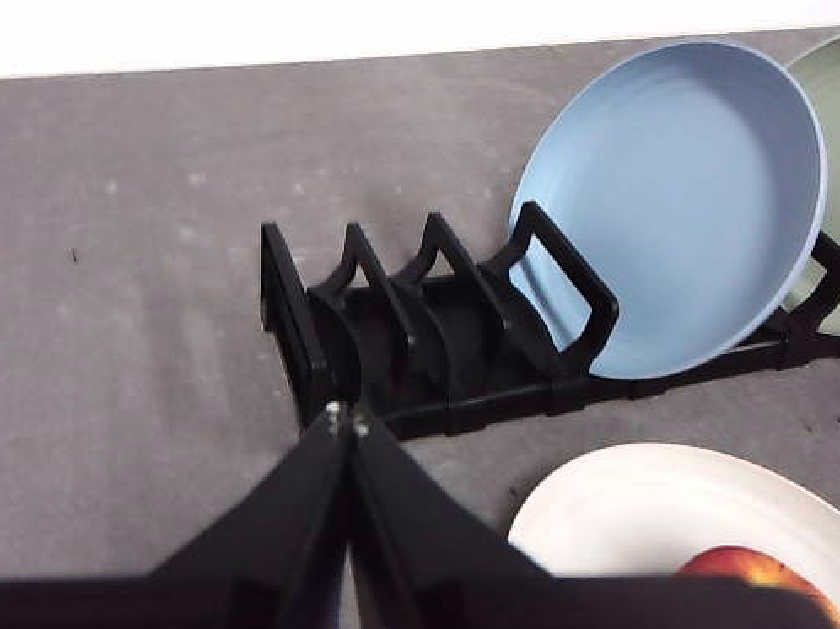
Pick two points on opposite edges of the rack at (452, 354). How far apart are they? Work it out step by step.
Physical size ≈ 10.7 cm
Edge pixels: (559, 227), (574, 410)
Apparent size = √((574 − 559)² + (410 − 227)²) = 184 px
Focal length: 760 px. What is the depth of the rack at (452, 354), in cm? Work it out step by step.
Distance = focal length × physical size / apparent size = 760 × 10.7 / 184 = 44.2 cm
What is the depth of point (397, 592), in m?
0.081
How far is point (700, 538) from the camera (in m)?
0.376
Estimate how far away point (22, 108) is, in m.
0.666
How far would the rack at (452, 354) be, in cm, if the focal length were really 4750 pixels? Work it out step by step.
Distance = focal length × physical size / apparent size = 4750 × 10.7 / 184 = 276.2 cm
